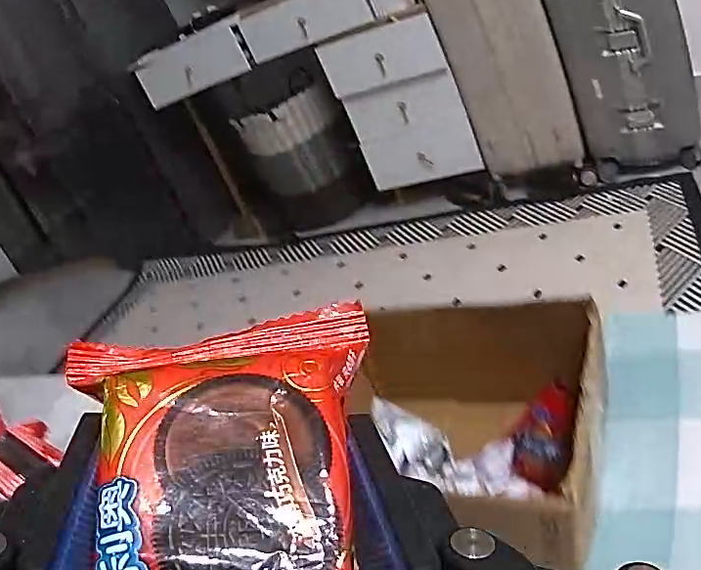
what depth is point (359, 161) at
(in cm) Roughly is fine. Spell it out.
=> Two hundred twenty-one centimetres
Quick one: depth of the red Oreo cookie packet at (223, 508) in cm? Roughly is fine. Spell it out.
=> Nine centimetres
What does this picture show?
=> It shows a gripper holding a red cookie packet beside an open cardboard box in a room with a rug, white drawers and a suitcase.
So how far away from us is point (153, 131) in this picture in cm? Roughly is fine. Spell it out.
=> Two hundred twenty-three centimetres
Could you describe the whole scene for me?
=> A gripper holds a red packet with a dark chocolate sandwich cookie pictured on it, next to an open cardboard box that has a red packet and some silvery-white wrapping inside. Beyond it is a pale rug with dark dots and a patterned border. At the back are white drawers, a woven-looking basket and a grey suitcase, and a teal and white checked cloth is on the right.
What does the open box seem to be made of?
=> Brown cardboard
